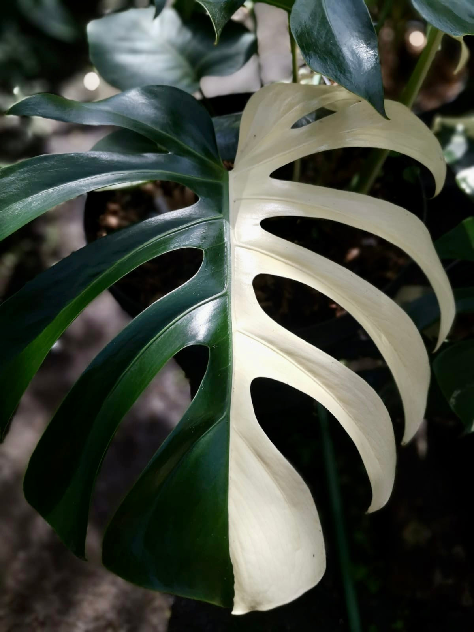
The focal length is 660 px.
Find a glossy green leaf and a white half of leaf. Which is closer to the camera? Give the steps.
Glossy green leaf: at (164, 49), depth ≈ 59.3 cm
White half of leaf: at (293, 361), depth ≈ 40.8 cm
Comparison: 40.8 < 59.3
Closer to the camera: white half of leaf
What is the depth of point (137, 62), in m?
0.587
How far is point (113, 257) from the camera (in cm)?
42.7
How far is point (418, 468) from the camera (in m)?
0.715
